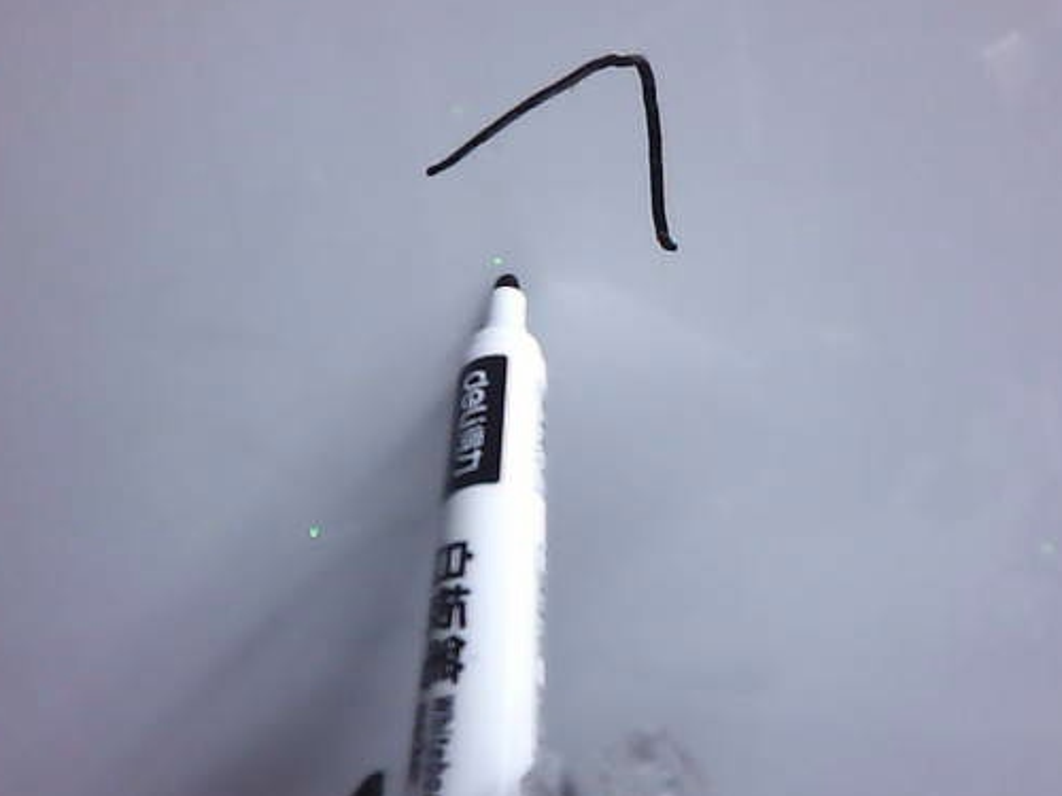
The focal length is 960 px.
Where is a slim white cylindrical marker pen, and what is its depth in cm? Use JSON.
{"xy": [474, 612], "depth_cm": 11.5}
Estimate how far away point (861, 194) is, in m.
0.158
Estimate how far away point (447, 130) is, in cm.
17.3
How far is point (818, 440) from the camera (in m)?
0.173
